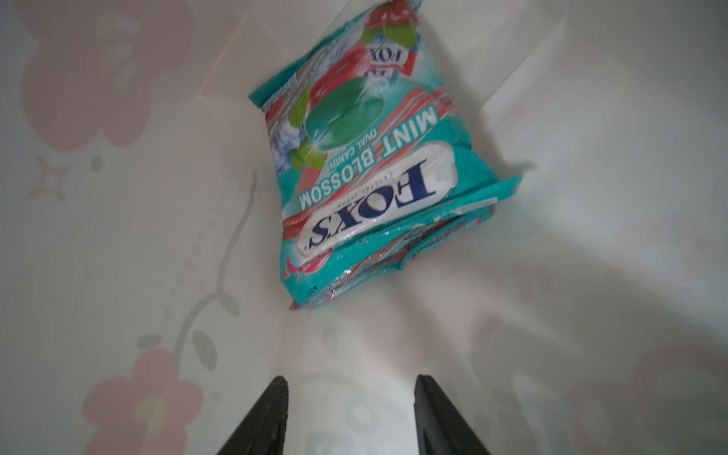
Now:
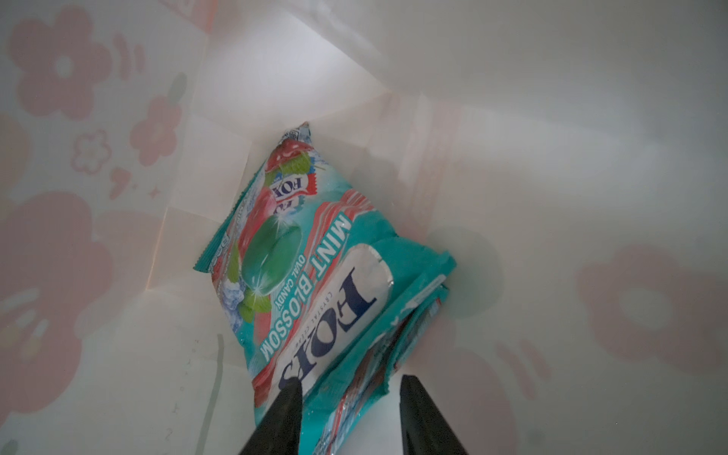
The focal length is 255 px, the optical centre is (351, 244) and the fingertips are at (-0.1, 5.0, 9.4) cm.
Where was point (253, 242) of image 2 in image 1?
[329, 96]
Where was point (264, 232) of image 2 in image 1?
[346, 91]
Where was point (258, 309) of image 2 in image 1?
[309, 163]
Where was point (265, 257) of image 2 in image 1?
[336, 116]
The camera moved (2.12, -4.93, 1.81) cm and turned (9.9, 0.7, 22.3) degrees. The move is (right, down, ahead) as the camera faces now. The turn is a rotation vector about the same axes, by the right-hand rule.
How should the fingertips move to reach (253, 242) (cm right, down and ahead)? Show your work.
Match in image 1: (329, 96)
Lens distortion: small, but non-square pixels can throw off triangulation
Estimated depth ≈ 16.3 cm
Right of the camera = (x − centre x) × depth / focal length = (253 − 351) × 16.3 / 255 = -6.3 cm
Down from the camera = (y − centre y) × depth / focal length = (242 − 244) × 16.3 / 255 = -0.1 cm
From the fingertips = (right, down, depth) − fingertips = (-6.3, -0.1, 16.3) − (-0.1, 5.0, 9.4) = (-6.2, -5.1, 6.9) cm
Between the fingers? no
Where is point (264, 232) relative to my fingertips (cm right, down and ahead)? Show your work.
Match in image 1: (346, 91)
Lens distortion: small, but non-square pixels can throw off triangulation
Estimated depth ≈ 15.7 cm
Right of the camera = (x − centre x) × depth / focal length = (264 − 351) × 15.7 / 255 = -5.4 cm
Down from the camera = (y − centre y) × depth / focal length = (232 − 244) × 15.7 / 255 = -0.7 cm
From the fingertips = (right, down, depth) − fingertips = (-5.4, -0.7, 15.7) − (-0.1, 5.0, 9.4) = (-5.3, -5.7, 6.3) cm
Between the fingers? no
